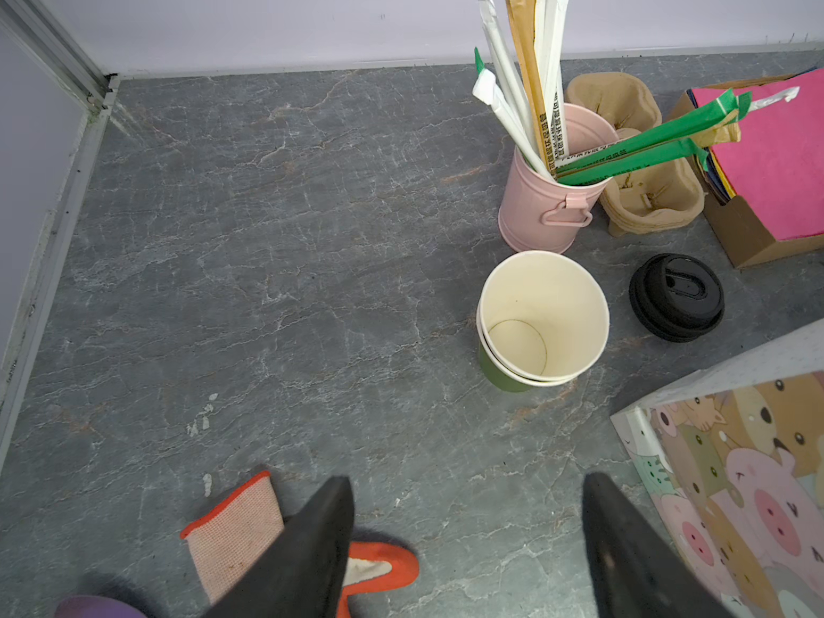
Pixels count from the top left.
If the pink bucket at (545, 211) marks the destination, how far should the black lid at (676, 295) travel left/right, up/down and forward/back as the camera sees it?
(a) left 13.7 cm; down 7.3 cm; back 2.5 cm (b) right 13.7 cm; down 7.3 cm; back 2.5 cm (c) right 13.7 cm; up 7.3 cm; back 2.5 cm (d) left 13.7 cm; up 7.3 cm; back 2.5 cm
d
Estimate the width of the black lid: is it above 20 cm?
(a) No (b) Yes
a
